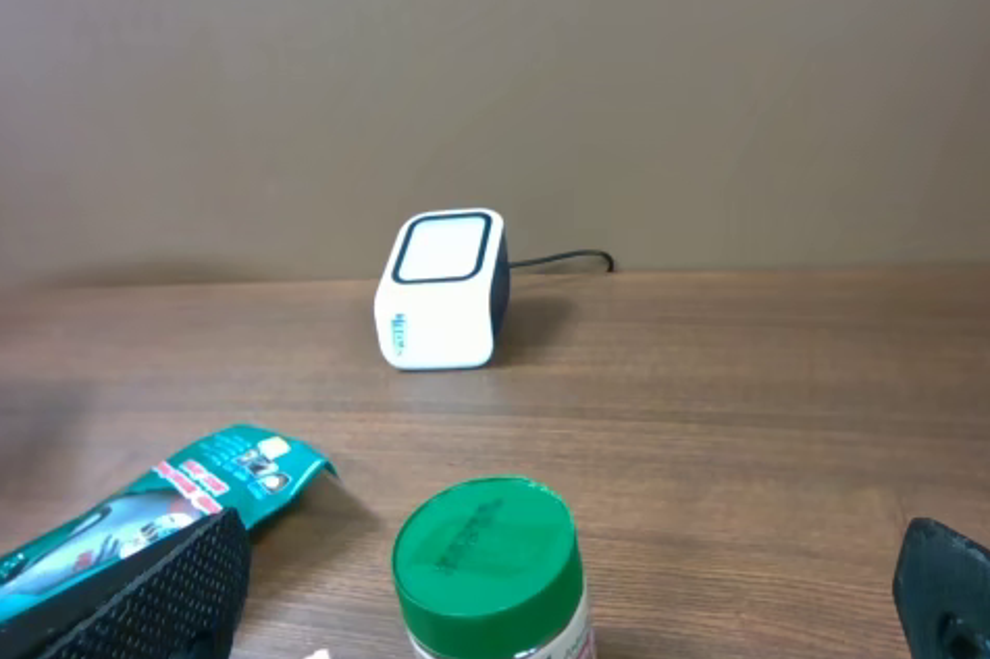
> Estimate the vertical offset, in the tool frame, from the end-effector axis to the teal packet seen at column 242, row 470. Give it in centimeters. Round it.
17 centimeters down
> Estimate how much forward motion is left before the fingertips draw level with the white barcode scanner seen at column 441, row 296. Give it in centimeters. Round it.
38 centimeters
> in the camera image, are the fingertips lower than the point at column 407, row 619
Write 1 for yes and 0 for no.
0
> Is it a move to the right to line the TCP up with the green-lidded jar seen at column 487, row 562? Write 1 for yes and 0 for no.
0
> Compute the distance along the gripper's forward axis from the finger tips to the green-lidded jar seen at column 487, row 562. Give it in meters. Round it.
0.10 meters
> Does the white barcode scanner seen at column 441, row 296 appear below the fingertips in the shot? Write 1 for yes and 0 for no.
0
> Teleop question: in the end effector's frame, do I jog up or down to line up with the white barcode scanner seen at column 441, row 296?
Down
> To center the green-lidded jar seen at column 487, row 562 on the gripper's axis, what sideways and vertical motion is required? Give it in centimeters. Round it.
3 centimeters to the left, 10 centimeters down
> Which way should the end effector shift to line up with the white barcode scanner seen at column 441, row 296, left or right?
Left
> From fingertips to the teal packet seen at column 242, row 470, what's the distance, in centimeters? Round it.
33 centimeters
